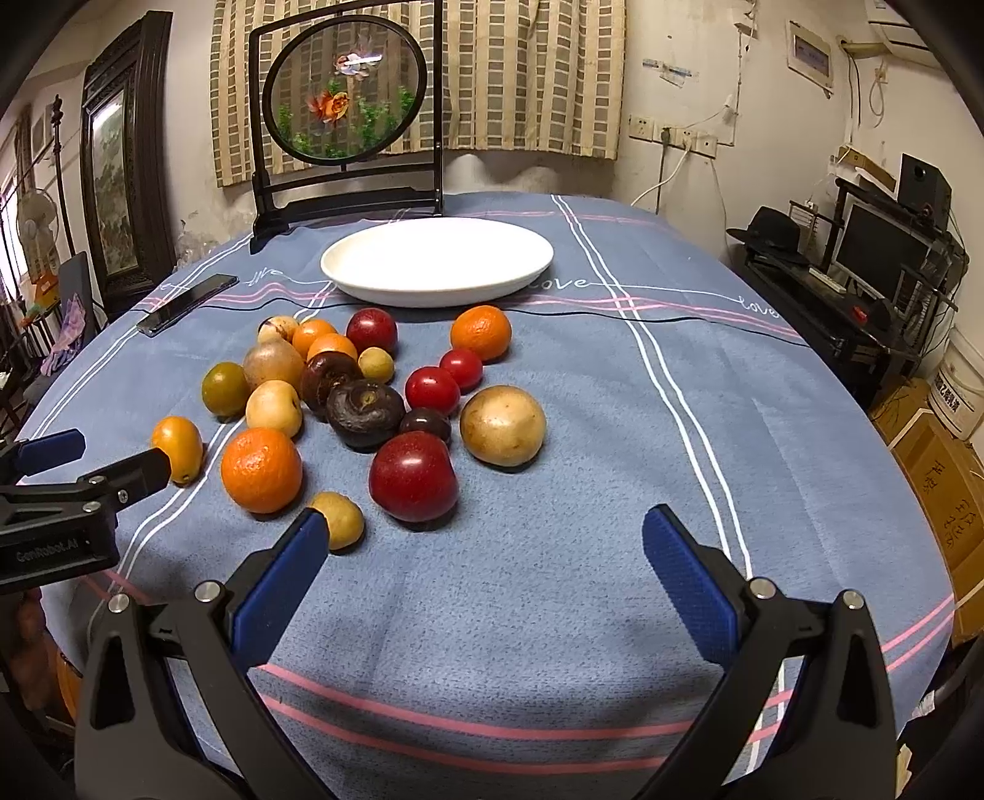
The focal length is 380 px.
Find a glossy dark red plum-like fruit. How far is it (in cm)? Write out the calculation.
Pixel: (411, 473)
Endpoints: (397, 435), (424, 521)
Apparent size = √((424 - 397)² + (521 - 435)²) = 90 px
True size ≈ 4.0 cm
Distance from the camera = focal length × true size / apparent size = 380 × 4.0 / 90 = 16.9 cm
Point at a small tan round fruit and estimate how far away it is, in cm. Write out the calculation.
Pixel: (503, 426)
Endpoints: (459, 426), (545, 426)
Apparent size = 545 - 459 = 86 px
True size ≈ 4.5 cm
Distance from the camera = focal length × true size / apparent size = 380 × 4.5 / 86 = 19.9 cm
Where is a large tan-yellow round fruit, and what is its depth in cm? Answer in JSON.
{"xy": [275, 404], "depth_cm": 19.8}
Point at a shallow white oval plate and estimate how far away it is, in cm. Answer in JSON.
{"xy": [432, 262], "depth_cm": 42.6}
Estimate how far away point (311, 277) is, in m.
0.419
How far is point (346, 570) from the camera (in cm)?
15.1
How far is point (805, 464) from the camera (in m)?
0.190
